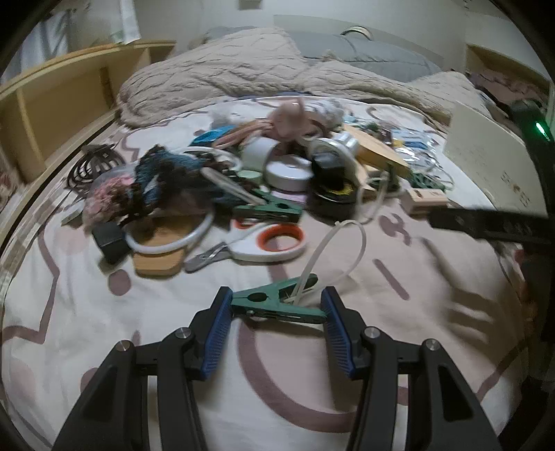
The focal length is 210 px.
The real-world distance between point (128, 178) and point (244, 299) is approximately 16 centimeters.
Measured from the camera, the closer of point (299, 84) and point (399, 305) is point (399, 305).
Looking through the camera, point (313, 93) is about 47 centimeters away.
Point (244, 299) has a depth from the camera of 11 centimeters.
